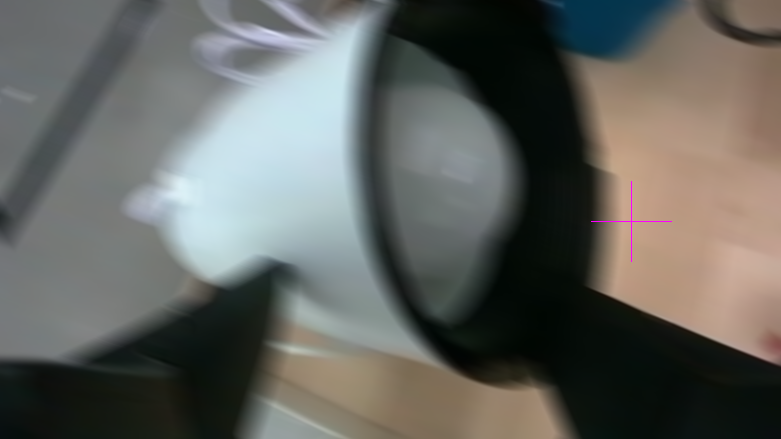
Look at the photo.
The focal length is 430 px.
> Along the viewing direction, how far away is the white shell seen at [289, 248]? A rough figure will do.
11 centimetres
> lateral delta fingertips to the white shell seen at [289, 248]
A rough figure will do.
left 3 centimetres
